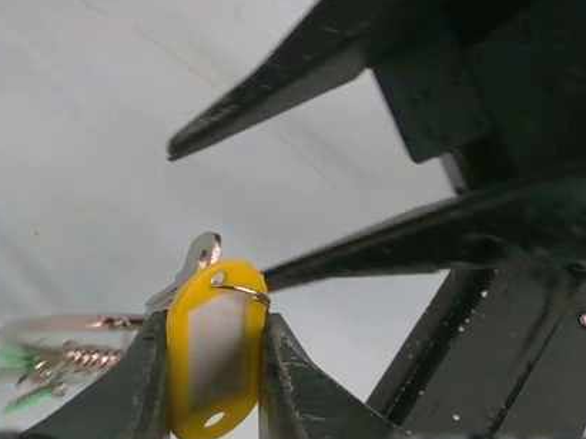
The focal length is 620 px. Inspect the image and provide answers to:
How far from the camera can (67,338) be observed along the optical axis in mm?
361

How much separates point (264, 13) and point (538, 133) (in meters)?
0.330

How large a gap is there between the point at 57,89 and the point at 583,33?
336 millimetres

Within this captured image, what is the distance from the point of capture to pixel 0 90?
38.0cm

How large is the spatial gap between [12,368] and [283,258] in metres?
0.185

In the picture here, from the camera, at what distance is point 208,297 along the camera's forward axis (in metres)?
0.117

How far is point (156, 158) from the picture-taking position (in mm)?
404

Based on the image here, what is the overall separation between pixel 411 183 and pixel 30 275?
0.897ft

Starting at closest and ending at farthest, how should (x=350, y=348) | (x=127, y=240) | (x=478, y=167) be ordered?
(x=478, y=167)
(x=127, y=240)
(x=350, y=348)

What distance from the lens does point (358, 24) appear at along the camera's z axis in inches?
6.39

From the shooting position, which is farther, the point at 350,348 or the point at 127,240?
the point at 350,348

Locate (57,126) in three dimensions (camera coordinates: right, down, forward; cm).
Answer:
(-15.3, -6.1, 38.7)

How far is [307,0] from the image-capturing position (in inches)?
18.47

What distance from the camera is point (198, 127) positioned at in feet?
0.612

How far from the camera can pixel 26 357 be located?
35.0 centimetres

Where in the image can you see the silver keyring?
(52, 327)

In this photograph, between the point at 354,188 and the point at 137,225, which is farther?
the point at 354,188

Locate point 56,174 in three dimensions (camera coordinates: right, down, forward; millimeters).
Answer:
(-152, -29, 380)
